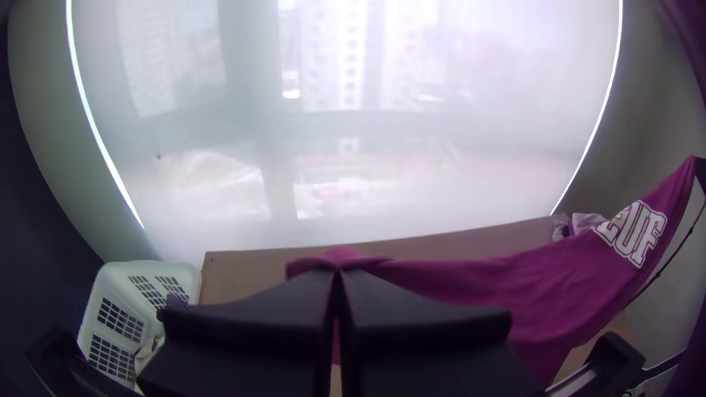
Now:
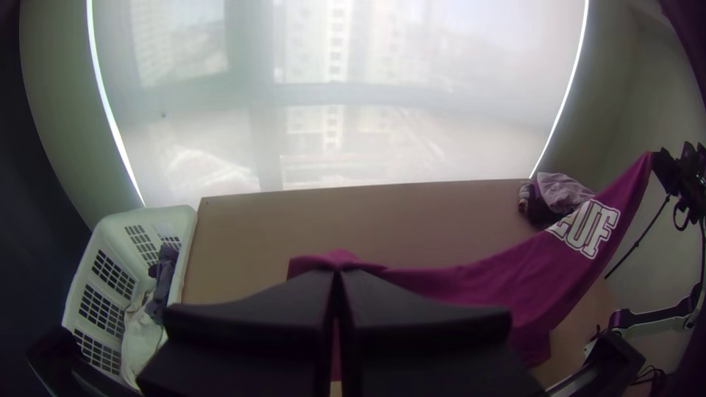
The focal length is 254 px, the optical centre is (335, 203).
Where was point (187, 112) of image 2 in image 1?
[185, 149]
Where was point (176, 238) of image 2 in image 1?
[182, 290]
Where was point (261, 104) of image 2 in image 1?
[269, 141]
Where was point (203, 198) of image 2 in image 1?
[207, 254]
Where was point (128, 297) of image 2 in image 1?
[137, 340]
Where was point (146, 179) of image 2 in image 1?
[149, 215]
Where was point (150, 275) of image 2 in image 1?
[159, 320]
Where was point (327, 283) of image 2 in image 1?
on the gripper
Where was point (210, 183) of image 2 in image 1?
[218, 222]
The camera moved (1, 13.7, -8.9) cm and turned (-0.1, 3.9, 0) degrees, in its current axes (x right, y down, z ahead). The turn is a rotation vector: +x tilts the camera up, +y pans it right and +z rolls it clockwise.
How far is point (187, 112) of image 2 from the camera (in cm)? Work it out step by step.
In image 1: (185, 149)
Lens distortion: too large to triangulate
Depth ~ 66.8 cm
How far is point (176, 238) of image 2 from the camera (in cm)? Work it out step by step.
In image 1: (182, 290)
Lens distortion: too large to triangulate
Depth ~ 63.7 cm
